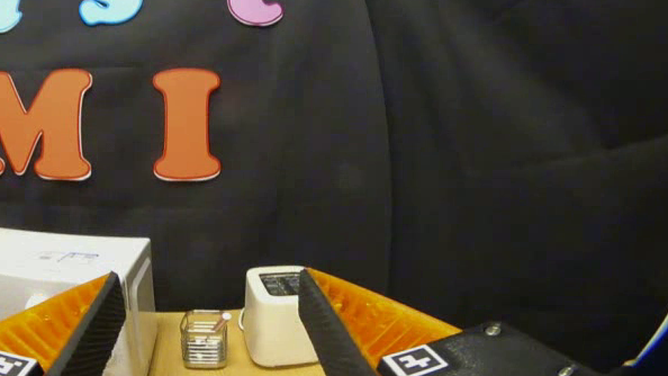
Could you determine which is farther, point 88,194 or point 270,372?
point 88,194

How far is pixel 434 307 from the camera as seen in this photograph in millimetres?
802

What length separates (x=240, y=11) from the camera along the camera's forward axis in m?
0.799

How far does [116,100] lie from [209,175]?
0.300 metres

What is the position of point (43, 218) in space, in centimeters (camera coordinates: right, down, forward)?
(-65.4, 12.1, 63.7)

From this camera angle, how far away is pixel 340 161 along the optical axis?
0.902 metres

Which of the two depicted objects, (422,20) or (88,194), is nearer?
(88,194)

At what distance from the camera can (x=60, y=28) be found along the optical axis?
1.999ft

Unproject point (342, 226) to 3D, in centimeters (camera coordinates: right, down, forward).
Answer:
(2.5, 11.0, 90.2)

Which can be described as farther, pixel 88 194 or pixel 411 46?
pixel 411 46

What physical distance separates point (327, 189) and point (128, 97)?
0.545m

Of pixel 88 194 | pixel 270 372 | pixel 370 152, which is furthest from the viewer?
pixel 370 152

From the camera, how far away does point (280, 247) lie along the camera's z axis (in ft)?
2.840

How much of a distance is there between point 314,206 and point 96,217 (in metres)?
0.521

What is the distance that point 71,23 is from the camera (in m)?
0.620

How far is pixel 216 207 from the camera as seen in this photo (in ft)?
2.629

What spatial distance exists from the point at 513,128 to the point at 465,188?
0.178 metres

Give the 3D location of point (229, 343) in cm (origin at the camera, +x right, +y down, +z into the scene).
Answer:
(-16.2, 34.2, 60.6)

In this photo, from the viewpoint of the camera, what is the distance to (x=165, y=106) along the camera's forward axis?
73.8cm

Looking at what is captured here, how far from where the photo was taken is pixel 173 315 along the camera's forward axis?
2.296 feet

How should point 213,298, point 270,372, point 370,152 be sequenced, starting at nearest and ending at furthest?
point 270,372 → point 213,298 → point 370,152

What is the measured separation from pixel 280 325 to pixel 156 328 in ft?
0.947

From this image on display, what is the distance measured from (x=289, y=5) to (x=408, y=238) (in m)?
0.759
